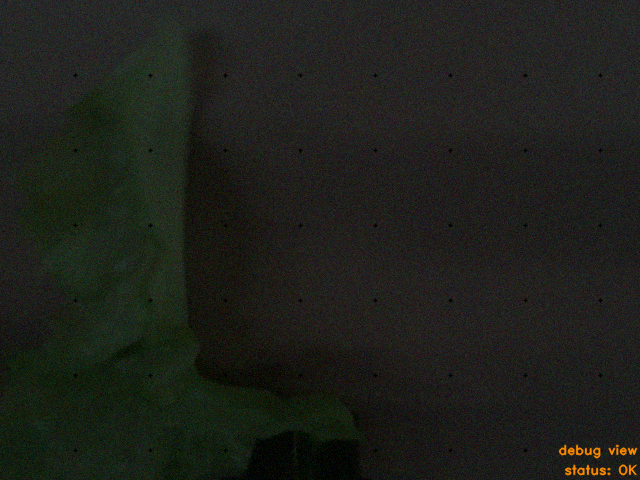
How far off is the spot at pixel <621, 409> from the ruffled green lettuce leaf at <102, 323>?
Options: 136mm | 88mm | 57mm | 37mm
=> 136mm
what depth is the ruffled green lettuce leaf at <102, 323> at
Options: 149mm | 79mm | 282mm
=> 149mm
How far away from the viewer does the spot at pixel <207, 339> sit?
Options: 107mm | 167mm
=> 167mm
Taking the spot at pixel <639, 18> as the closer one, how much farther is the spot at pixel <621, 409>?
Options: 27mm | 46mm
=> 27mm
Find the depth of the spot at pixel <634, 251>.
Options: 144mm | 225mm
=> 144mm
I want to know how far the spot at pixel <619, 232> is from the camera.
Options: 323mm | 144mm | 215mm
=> 144mm
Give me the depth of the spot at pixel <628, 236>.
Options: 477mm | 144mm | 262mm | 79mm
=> 144mm
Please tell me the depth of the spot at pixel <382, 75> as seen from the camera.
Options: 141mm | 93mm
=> 141mm
